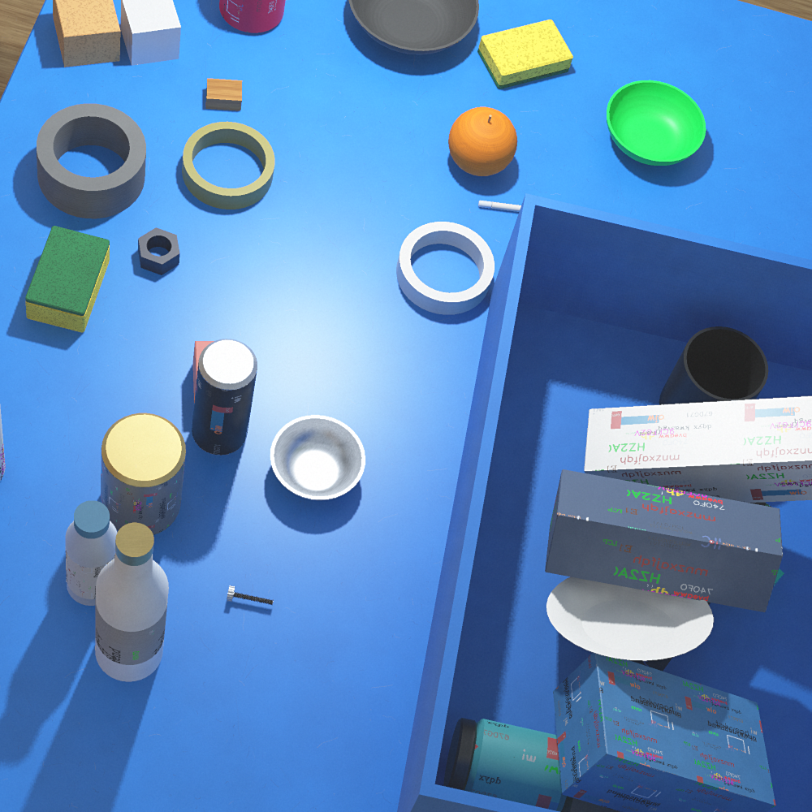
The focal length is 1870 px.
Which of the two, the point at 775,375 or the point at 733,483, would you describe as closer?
the point at 733,483

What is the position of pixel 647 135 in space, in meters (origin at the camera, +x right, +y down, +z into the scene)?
(0.264, -0.296, 2.044)

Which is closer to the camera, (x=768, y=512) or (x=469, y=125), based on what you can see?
(x=768, y=512)

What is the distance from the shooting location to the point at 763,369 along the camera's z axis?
5.947 ft

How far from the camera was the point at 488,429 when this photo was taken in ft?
5.378

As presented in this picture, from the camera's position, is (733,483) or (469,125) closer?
(733,483)

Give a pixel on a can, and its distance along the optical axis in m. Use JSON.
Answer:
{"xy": [142, 471], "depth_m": 1.636}

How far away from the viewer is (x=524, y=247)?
1.741 metres

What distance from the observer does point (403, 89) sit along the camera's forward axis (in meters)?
2.030

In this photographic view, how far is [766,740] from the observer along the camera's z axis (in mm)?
1715

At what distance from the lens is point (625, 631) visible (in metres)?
1.622

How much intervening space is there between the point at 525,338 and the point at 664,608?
1.185ft

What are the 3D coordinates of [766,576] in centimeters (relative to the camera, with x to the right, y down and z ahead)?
(31.2, 14.8, 162.1)

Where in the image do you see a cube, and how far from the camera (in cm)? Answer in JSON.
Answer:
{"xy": [150, 30], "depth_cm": 195.3}

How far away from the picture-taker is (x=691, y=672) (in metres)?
1.737

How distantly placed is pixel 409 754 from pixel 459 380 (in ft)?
1.317

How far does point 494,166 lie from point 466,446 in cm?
33.1

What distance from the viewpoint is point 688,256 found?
1794mm

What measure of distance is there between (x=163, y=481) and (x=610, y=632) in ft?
1.348
